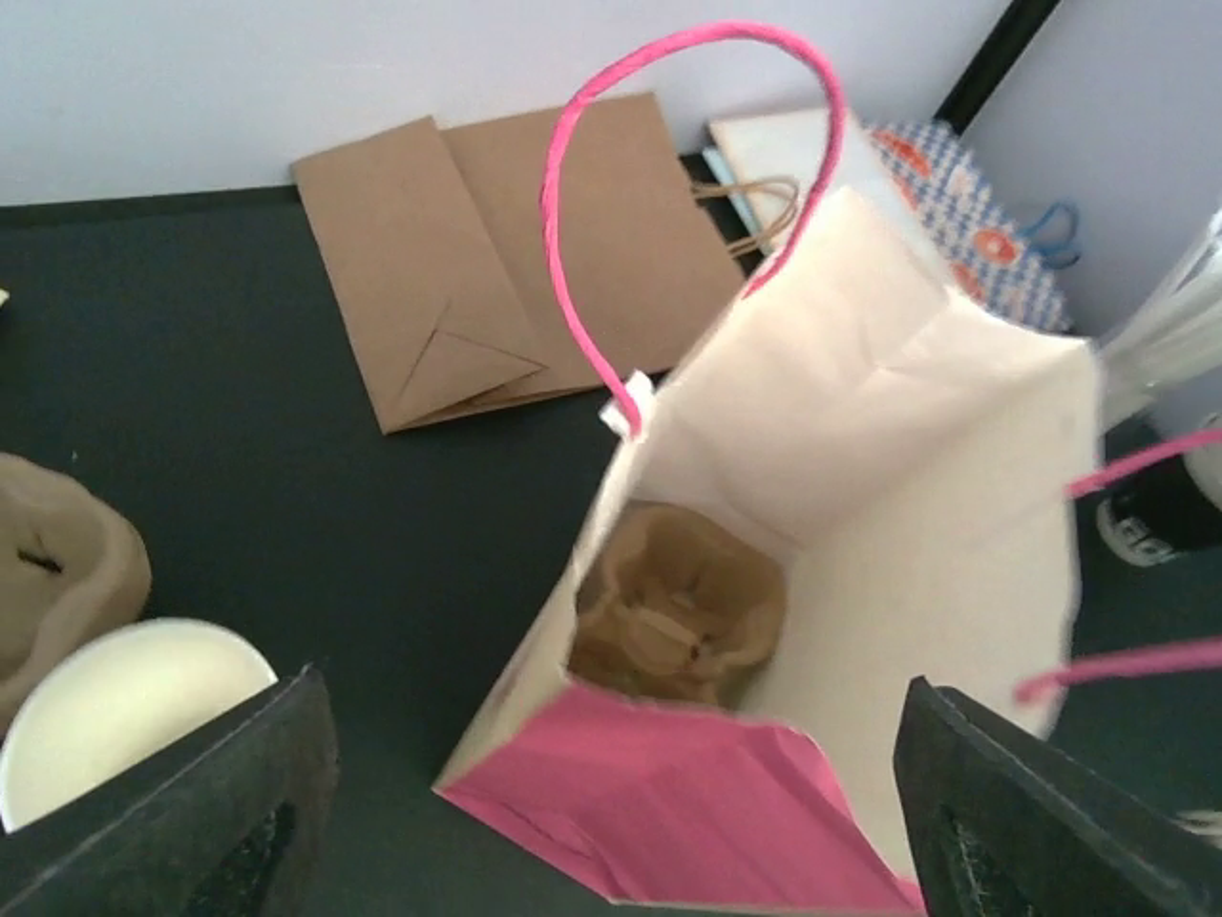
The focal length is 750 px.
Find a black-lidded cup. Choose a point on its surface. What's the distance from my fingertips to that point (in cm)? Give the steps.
Where the fingertips would meet: pixel (619, 722), depth ≈ 9.6 cm
Black-lidded cup: pixel (1159, 514), depth ≈ 54.9 cm
Forward = object depth - fingertip depth = 54.9 - 9.6 = 45.3 cm
Right of the fingertips ≈ 40.3 cm
Down from the fingertips ≈ 0.5 cm
Total distance = √(forward² + right² + down²) = √(45.3² + 40.3² + 0.5²) = 60.6 cm
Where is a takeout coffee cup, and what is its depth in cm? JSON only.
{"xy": [142, 686], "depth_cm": 26.1}
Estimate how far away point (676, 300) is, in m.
0.583
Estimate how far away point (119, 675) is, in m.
0.260
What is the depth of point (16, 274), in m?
0.473
